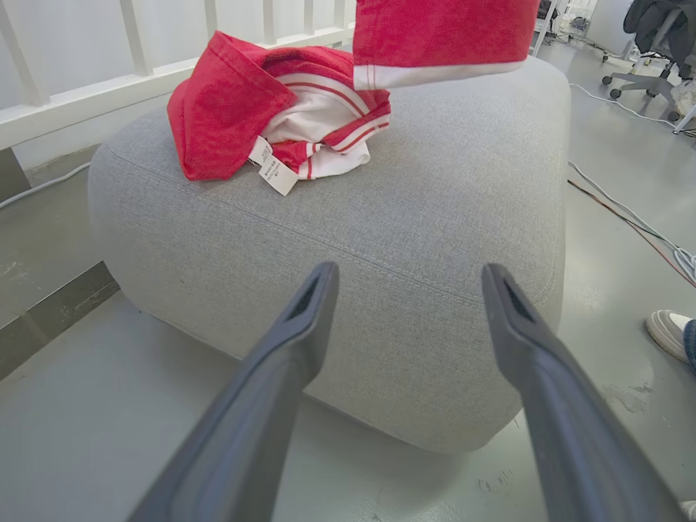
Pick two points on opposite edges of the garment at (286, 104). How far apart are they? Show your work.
Real span ≈ 21.0 cm
Edge pixels: (168, 106), (388, 104)
Apparent span = √((388 - 168)² + (106 - 104)²) = 220 px
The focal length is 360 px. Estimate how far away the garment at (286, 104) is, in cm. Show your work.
Depth = focal length × real span / apparent span = 360 × 21.0 / 220 = 34.4 cm
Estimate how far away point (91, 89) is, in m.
0.593
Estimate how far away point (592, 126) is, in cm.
187.9
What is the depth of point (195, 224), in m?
0.346
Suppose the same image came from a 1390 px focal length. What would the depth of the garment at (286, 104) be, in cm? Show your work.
Depth = focal length × real span / apparent span = 1390 × 21.0 / 220 = 132.7 cm
